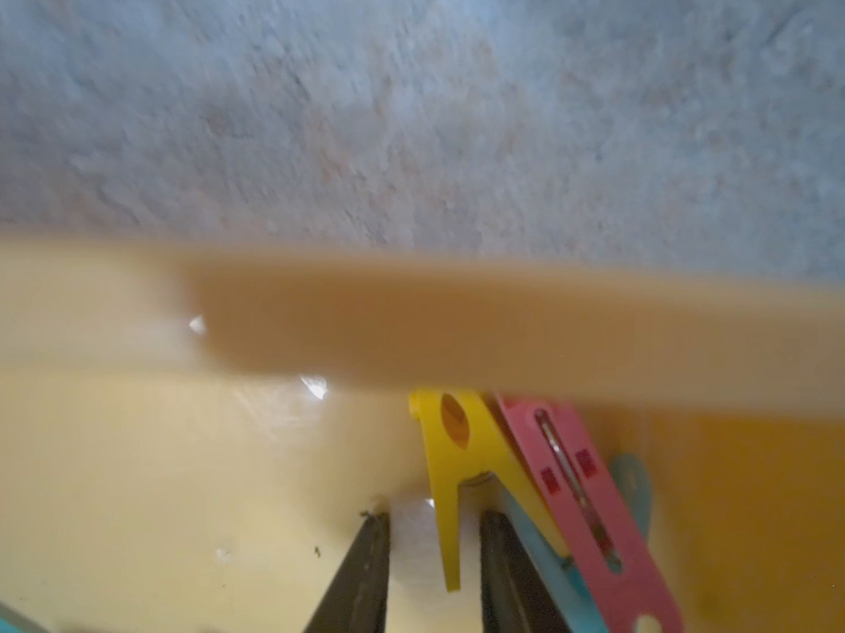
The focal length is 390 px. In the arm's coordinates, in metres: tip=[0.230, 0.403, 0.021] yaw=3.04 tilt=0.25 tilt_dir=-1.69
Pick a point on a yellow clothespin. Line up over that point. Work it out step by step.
Yellow clothespin: at (461, 453)
Where the gripper would land: (438, 527)
Offset right in the picture ≈ 0.005 m
Offset up in the picture ≈ 0.024 m
Picture right, in the arm's axes = (cos(yaw), sin(yaw)) = (cos(3.04), sin(3.04)) = (-0.995, 0.101)
Picture up, in the arm's axes = (-sin(yaw), cos(yaw)) = (-0.101, -0.995)
Move = offset right · picture right + offset up · picture up = 0.005 · (-0.995, 0.101) + 0.024 · (-0.101, -0.995) = (-0.007, -0.023) m
Target = tip + move = (0.230, 0.403) + (-0.007, -0.023) = (0.223, 0.380) m
Length of the move = √((-0.007)² + (-0.023)²) = 0.024 m
Lined up already (within 0.02 m)? 0.024 ≥ 0.02, so no
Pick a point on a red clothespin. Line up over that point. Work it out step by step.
Red clothespin: at (580, 482)
Where the gripper would land: (438, 527)
Offset right in the picture ≈ 0.028 m
Offset up in the picture ≈ 0.023 m
Picture right, in the arm's axes = (cos(yaw), sin(yaw)) = (cos(3.04), sin(3.04)) = (-0.995, 0.101)
Picture up, in the arm's axes = (-sin(yaw), cos(yaw)) = (-0.101, -0.995)
Move = offset right · picture right + offset up · picture up = 0.028 · (-0.995, 0.101) + 0.023 · (-0.101, -0.995) = (-0.030, -0.020) m
Target = tip + move = (0.230, 0.403) + (-0.030, -0.020) = (0.200, 0.383) m
Length of the move = √((-0.030)² + (-0.020)²) = 0.036 m
Lined up already (within 0.02 m)? 0.036 ≥ 0.02, so no
